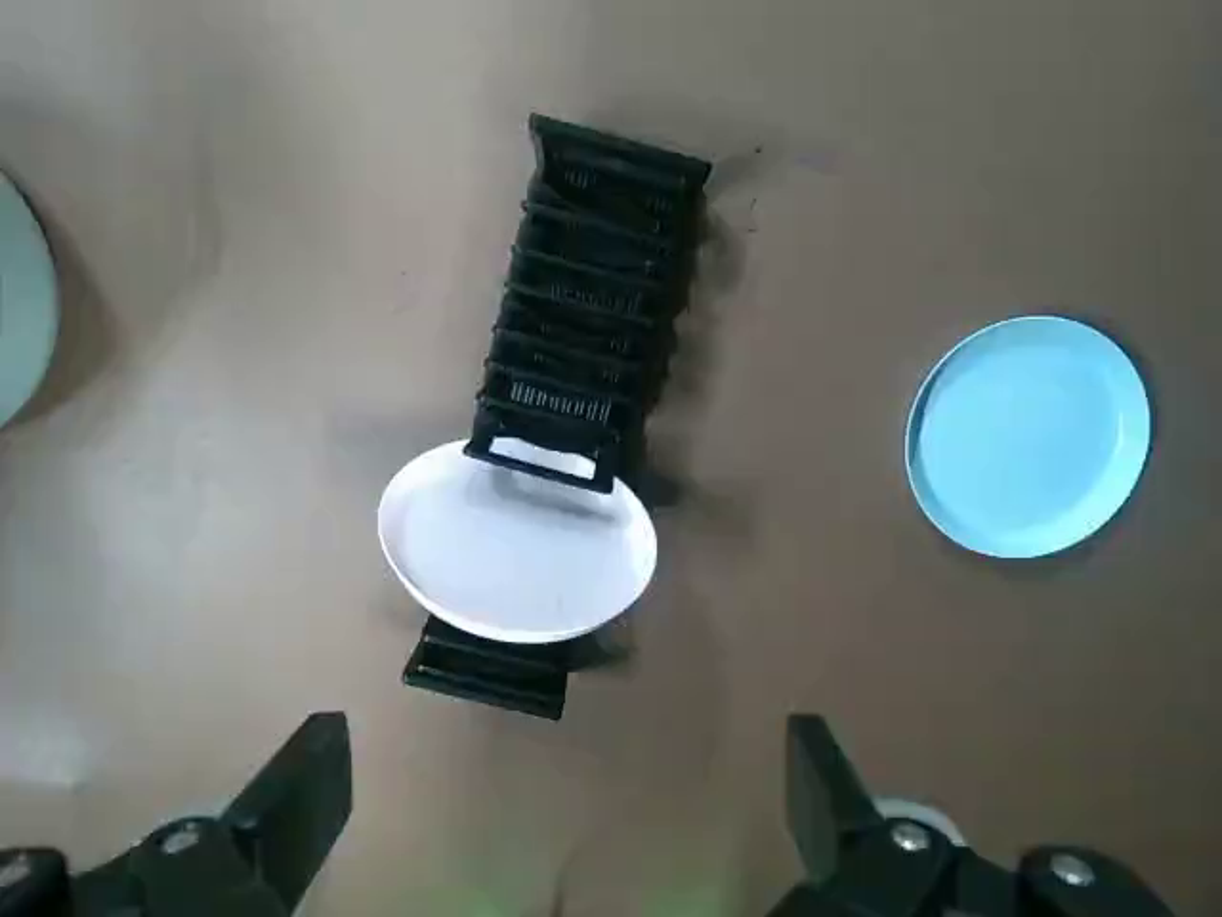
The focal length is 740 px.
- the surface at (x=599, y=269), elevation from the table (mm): 41
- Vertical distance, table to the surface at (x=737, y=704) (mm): 0
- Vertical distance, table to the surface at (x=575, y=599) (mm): 127
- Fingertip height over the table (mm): 425
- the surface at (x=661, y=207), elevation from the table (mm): 26
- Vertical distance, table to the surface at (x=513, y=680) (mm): 65
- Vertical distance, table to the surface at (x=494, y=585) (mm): 126
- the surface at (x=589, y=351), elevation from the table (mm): 40
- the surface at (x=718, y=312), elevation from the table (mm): 0
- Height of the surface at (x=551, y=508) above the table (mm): 45
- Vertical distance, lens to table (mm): 568
